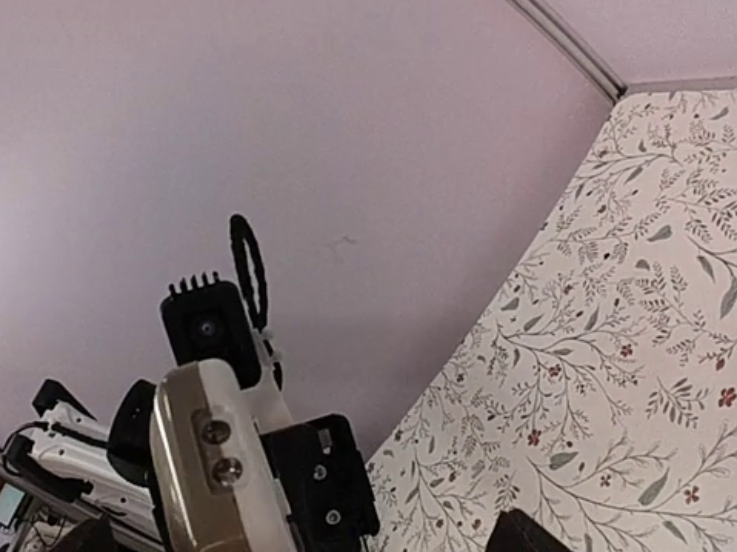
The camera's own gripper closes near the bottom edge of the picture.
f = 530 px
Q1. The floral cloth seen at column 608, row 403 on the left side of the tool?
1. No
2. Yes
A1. 1. No

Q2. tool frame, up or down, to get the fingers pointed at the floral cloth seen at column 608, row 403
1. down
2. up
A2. 1. down

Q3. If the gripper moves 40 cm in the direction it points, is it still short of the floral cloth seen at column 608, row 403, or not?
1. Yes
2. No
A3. 2. No

